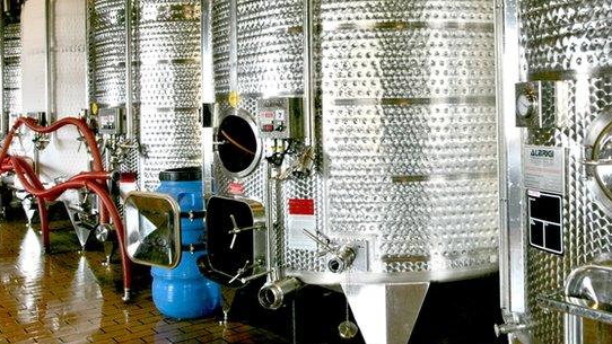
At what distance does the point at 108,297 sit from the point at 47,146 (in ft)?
13.4

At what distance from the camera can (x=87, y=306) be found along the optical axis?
6484 mm

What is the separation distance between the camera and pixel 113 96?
7.79 meters

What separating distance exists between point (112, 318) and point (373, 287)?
115 inches

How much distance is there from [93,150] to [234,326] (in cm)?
364

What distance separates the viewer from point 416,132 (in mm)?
3986

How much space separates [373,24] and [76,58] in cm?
670

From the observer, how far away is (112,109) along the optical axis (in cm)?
770

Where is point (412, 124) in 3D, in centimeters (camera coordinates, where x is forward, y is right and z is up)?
(399, 67, 30)

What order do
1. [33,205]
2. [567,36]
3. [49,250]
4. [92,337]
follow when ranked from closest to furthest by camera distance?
[567,36] → [92,337] → [49,250] → [33,205]

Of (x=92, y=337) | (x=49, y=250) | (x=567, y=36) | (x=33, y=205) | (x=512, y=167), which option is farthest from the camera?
(x=33, y=205)

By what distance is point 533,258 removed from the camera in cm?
320

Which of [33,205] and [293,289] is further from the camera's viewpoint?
[33,205]

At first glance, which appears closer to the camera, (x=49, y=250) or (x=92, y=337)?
(x=92, y=337)

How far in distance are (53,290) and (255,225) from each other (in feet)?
11.6

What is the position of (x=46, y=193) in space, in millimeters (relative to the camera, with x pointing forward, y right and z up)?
(8716, -3201, -256)

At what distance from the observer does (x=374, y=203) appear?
407 centimetres

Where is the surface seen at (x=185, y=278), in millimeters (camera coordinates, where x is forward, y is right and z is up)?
(5722, -992, -892)

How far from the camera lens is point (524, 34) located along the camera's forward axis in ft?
10.2

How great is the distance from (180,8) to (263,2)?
8.85 ft

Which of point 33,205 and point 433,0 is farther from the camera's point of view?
point 33,205

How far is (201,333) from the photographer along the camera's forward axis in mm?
5442

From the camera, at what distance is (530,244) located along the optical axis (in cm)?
320
